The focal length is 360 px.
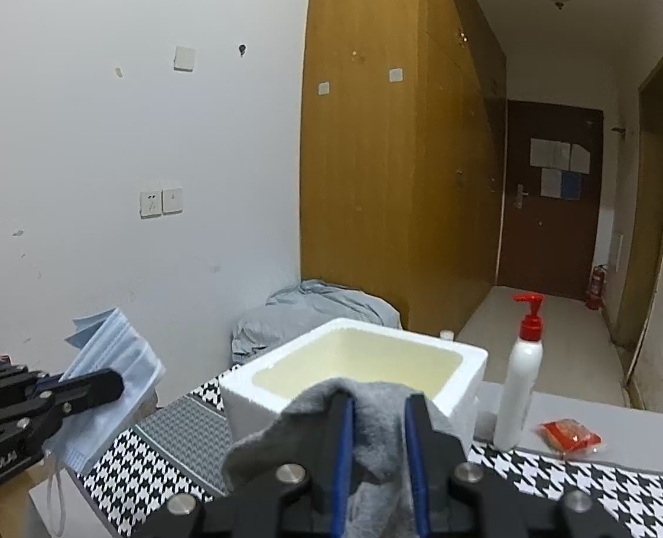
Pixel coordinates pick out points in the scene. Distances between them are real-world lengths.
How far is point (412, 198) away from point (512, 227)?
2574mm

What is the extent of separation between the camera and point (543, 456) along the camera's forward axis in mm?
349

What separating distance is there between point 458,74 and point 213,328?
6.016ft

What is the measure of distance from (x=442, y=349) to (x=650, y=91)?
8.876 feet

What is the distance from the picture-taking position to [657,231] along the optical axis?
5.891 feet

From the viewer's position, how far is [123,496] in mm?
308

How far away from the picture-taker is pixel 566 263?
125.83 inches

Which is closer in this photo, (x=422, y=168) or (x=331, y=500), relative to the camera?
(x=331, y=500)

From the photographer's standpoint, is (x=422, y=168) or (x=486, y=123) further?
(x=486, y=123)

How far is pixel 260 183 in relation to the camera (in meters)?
1.531

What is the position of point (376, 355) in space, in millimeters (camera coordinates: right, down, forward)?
(46, 89, 366)

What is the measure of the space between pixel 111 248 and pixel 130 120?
1.376ft

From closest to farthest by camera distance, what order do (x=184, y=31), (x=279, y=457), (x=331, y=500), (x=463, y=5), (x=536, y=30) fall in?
(x=331, y=500), (x=279, y=457), (x=184, y=31), (x=463, y=5), (x=536, y=30)

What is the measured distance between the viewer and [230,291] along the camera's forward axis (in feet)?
4.815

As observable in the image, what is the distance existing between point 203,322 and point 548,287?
11.264 feet

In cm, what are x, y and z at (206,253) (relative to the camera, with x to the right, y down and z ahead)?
(-48.4, -6.9, 134.5)

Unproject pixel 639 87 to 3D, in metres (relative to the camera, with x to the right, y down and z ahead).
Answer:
(2.180, -1.468, 1.695)

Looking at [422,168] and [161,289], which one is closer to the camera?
[161,289]

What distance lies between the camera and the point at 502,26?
2.413m

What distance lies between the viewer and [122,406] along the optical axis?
17.7 cm

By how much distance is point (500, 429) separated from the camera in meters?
0.372

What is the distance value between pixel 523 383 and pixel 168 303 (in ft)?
3.901

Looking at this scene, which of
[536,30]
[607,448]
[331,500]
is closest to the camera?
[331,500]
